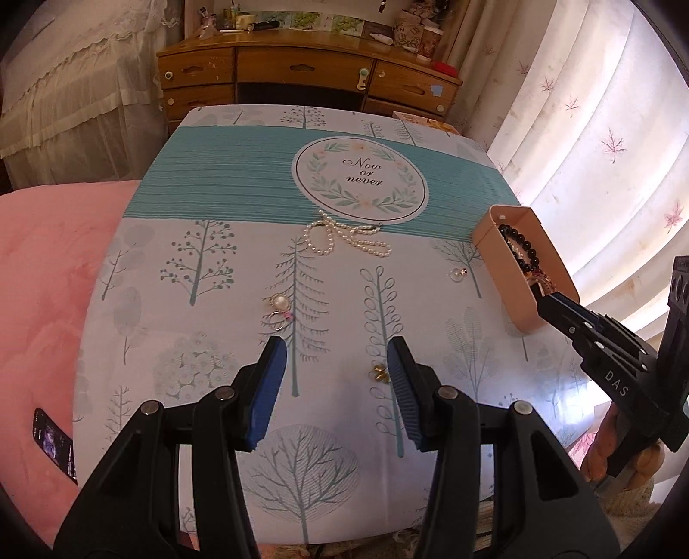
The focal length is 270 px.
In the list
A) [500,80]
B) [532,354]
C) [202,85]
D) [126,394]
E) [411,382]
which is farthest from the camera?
[202,85]

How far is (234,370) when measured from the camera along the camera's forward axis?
202 mm

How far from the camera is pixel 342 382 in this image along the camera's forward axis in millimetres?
214

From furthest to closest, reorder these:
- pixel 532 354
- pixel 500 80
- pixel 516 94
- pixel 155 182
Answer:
1. pixel 500 80
2. pixel 516 94
3. pixel 155 182
4. pixel 532 354

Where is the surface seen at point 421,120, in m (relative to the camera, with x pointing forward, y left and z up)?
(0.775, -0.288, 0.515)

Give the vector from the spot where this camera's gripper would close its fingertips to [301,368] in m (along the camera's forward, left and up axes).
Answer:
(0.083, 0.031, -0.050)

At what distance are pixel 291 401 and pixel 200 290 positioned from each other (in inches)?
5.34

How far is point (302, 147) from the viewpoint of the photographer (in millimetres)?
382

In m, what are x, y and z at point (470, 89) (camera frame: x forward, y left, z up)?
(0.773, -0.528, 0.716)

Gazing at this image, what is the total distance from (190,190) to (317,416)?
0.305 meters

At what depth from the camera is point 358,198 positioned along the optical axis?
0.337 metres

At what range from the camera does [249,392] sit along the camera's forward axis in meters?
0.078

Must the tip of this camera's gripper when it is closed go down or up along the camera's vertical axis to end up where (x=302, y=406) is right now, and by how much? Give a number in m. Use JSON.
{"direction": "down", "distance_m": 0.079}

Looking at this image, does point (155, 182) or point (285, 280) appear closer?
point (285, 280)

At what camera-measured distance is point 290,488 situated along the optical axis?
0.156m

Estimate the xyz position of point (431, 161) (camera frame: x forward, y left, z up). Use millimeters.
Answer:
(432, -170, 197)

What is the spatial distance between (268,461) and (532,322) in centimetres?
31.4

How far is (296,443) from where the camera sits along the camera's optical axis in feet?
0.587

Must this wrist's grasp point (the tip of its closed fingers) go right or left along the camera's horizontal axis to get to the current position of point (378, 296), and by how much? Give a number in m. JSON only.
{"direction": "right", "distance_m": 0.041}

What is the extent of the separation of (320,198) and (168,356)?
252 mm

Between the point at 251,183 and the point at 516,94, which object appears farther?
the point at 516,94

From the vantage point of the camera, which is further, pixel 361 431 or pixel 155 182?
pixel 155 182

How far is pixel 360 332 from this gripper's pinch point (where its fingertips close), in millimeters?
115

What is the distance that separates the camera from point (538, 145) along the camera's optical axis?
0.480 meters

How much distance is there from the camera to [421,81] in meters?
0.771

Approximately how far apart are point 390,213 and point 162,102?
1.140m

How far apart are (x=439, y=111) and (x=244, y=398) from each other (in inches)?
44.80
